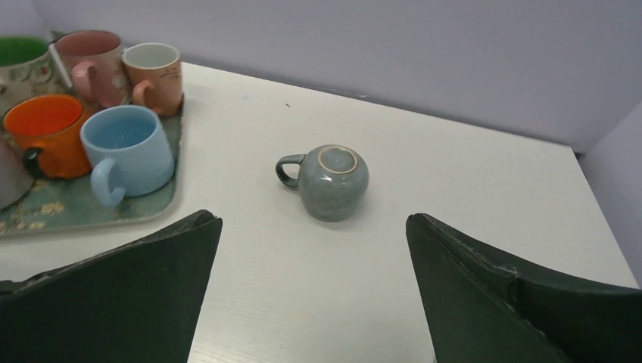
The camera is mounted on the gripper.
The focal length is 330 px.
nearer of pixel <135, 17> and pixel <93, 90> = pixel <93, 90>
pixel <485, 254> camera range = 94mm
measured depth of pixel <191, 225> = 120mm
